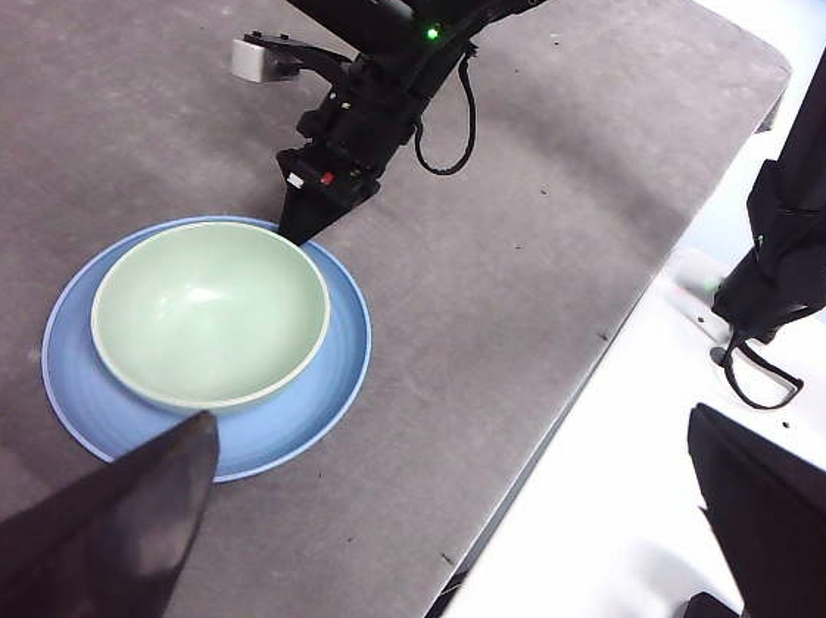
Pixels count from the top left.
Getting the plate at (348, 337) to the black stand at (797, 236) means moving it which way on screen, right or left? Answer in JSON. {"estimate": "right"}
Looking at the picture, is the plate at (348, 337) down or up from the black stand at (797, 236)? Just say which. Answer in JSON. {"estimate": "down"}
